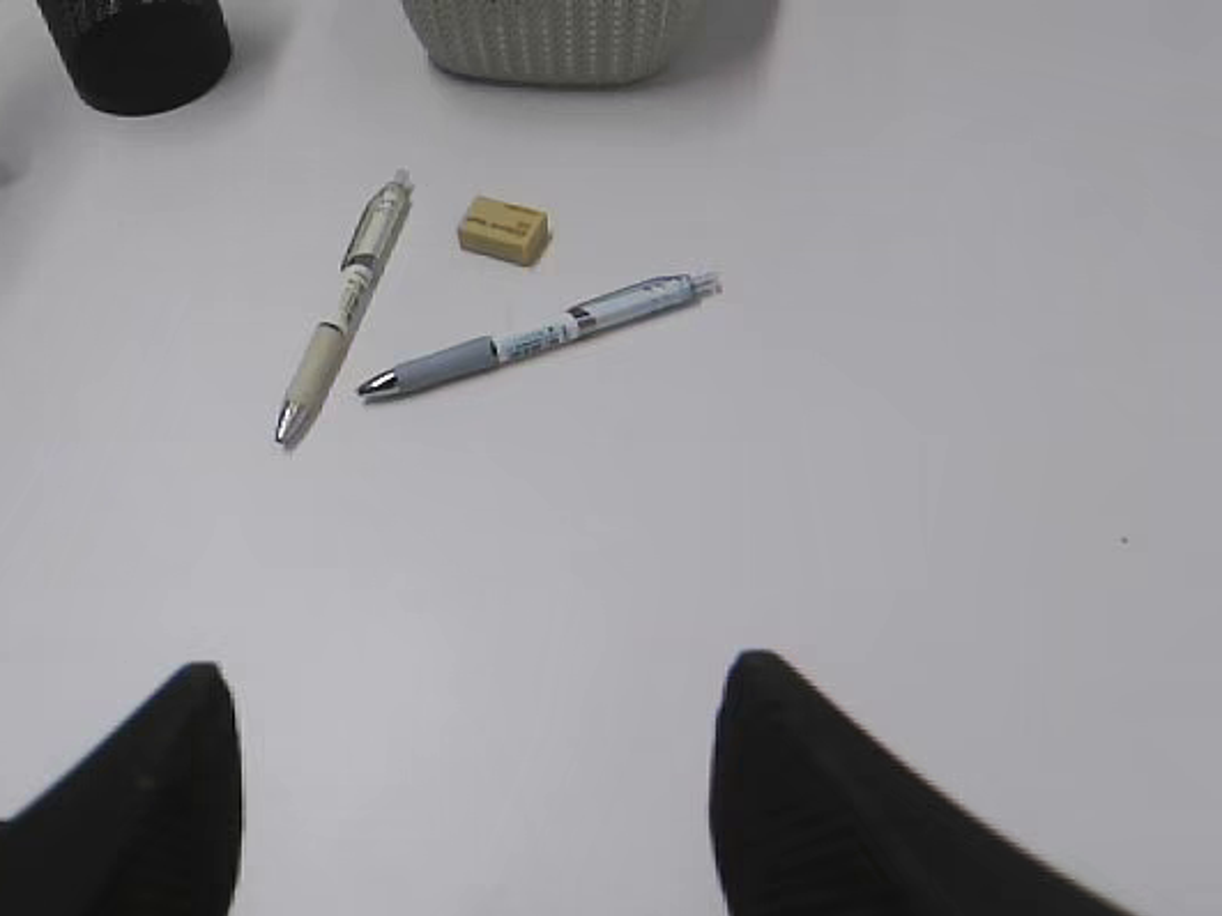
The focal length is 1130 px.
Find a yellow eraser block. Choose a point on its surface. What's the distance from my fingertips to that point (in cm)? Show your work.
Where the fingertips would meet: at (478, 745), depth ≈ 12.1 cm
Yellow eraser block: at (509, 231), depth ≈ 44.8 cm
Forward = object depth − fingertip depth = 44.8 − 12.1 = 32.7 cm
Right of the fingertips ≈ 0.9 cm
Down from the fingertips ≈ -13.5 cm
Total distance = √(forward² + right² + down²) = √(32.7² + 0.9² + (-13.5)²) = 35.4 cm
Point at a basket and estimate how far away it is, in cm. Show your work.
Position in the image: (493, 40)
Edges: (424, 42), (680, 42)
Apparent size = 680 − 424 = 256 px
True size ≈ 11.2 cm
Depth = focal length × true size ÷ apparent size = 1130 × 11.2 ÷ 256 = 49.4 cm
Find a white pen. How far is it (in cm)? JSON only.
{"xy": [385, 212], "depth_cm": 46.6}
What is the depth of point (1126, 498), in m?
0.369
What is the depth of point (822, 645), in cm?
35.0
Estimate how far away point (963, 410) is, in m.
0.394
